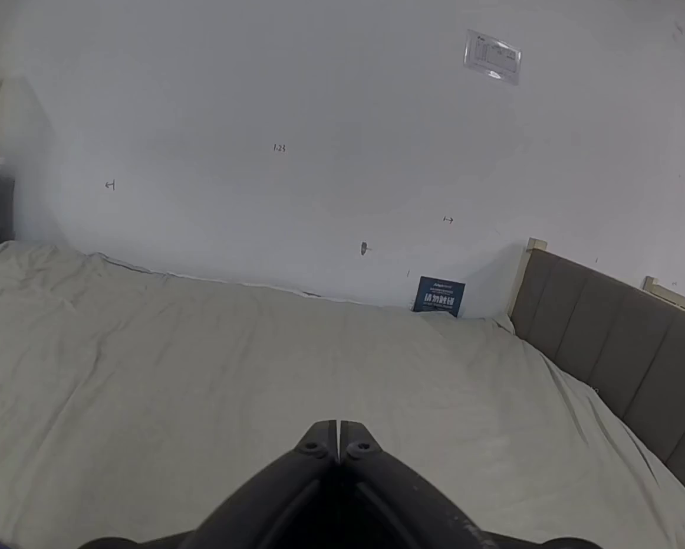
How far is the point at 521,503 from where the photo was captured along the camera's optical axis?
364mm

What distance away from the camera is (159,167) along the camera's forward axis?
3.431 ft

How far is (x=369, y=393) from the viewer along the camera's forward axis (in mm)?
602

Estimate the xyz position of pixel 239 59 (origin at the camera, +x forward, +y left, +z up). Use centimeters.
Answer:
(96.3, 35.3, 73.6)

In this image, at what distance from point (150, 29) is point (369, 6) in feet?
2.681

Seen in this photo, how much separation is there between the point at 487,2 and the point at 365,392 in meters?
1.385

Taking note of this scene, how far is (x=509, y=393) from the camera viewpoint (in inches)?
25.49

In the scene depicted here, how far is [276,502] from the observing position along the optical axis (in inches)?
2.51

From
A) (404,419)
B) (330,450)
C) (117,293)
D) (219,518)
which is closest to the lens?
(219,518)

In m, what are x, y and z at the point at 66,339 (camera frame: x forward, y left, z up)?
(0.515, 0.552, -0.127)

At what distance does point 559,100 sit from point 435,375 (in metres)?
1.158

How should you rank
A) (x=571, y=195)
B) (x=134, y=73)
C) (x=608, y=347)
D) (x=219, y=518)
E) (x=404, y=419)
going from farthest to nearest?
1. (x=571, y=195)
2. (x=134, y=73)
3. (x=608, y=347)
4. (x=404, y=419)
5. (x=219, y=518)

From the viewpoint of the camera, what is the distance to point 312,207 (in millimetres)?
1108

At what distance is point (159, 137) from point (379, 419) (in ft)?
3.724

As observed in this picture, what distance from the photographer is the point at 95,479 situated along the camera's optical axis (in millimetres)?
283

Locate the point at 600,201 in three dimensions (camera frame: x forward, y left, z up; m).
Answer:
(1.124, -1.094, 0.315)

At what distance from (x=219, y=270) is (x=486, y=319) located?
3.243 ft

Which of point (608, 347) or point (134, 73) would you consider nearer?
point (608, 347)

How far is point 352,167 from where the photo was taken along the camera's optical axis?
3.536 ft

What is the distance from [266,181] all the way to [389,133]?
0.445 metres

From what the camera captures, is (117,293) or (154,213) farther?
(154,213)

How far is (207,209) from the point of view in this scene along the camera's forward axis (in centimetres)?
109.2

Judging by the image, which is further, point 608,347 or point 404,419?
point 608,347
